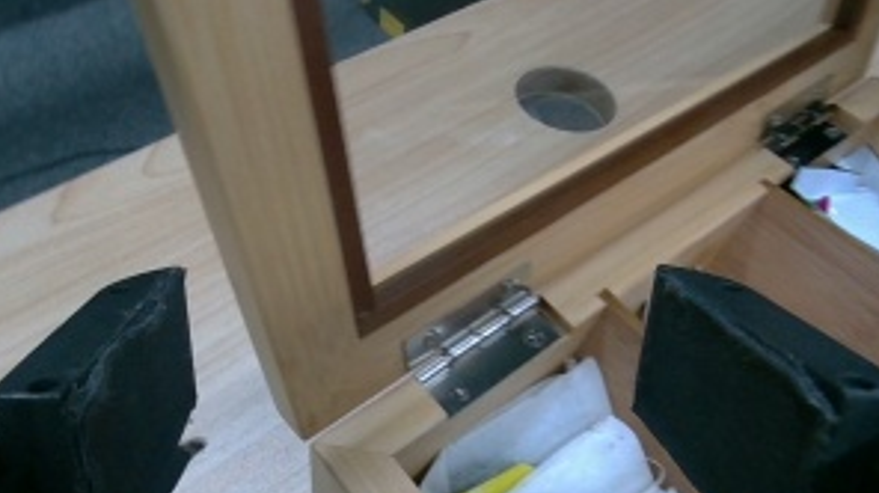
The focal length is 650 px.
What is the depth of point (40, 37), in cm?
136.8
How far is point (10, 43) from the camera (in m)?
1.349
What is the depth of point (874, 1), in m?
0.194
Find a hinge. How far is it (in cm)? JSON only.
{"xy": [473, 348], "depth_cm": 14.6}
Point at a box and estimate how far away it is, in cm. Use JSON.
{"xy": [669, 63], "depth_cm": 33.9}
